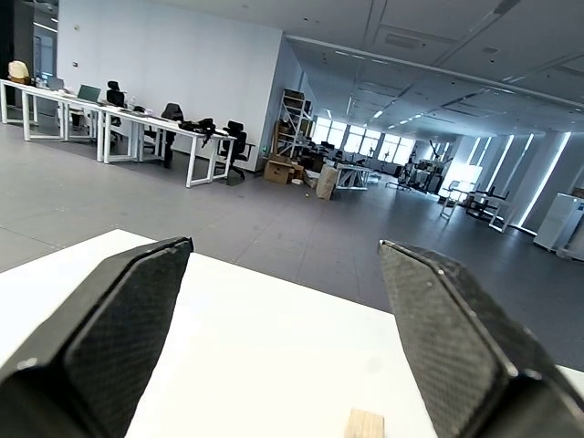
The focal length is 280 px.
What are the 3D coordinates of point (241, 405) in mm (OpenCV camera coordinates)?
(-49, 167, 269)

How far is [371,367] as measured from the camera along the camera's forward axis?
0.36m

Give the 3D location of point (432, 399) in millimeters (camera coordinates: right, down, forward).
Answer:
(33, 39, 65)

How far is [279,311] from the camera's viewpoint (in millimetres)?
421

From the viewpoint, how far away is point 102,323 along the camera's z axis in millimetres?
55

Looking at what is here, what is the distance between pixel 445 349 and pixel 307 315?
383 millimetres

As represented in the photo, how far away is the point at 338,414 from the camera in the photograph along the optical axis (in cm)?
28.6

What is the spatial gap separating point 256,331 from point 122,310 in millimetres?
329

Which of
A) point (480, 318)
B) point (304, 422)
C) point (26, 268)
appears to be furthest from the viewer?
point (26, 268)

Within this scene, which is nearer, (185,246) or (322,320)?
(185,246)

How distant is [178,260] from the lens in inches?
3.44

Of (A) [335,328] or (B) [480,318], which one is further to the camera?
(A) [335,328]

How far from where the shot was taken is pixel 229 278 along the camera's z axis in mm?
469

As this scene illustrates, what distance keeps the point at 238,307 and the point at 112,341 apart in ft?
1.18

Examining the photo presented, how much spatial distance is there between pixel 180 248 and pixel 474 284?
0.268 ft

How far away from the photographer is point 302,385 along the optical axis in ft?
1.01

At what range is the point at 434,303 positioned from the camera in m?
0.07

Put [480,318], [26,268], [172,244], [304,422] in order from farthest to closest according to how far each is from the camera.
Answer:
[26,268] → [304,422] → [172,244] → [480,318]

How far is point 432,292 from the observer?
2.62 inches

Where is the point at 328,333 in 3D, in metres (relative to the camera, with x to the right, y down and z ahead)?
(0.053, 0.146, 0.403)

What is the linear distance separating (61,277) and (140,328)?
40.9cm

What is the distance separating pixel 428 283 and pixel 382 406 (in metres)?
0.31

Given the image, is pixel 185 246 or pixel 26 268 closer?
pixel 185 246
